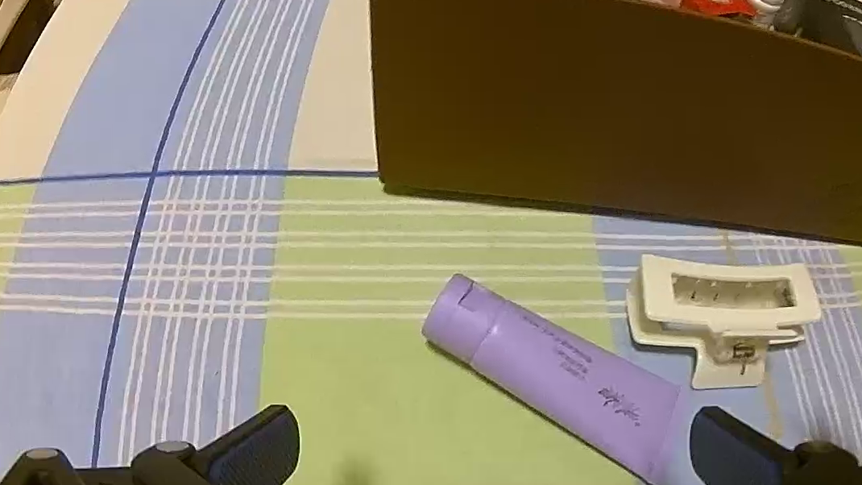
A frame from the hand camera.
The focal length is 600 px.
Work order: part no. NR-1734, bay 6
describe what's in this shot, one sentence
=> A purple tube and a cream claw hair clip lie on a checked cloth in blue, green and cream, with a brown box behind them and two dark gripper fingers at the bottom edge.
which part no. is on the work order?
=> The part number is NR-1734.
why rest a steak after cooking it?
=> Resting lets the juices settle back into the meat, so less runs out when you cut it.
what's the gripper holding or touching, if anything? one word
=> Nothing
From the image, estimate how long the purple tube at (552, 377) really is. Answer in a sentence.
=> I make the purple tube at (552, 377) about 105 mm.
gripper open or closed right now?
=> Open, fingers wide apart
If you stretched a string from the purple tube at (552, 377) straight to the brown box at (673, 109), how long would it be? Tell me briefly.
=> Estimated: 111 mm.
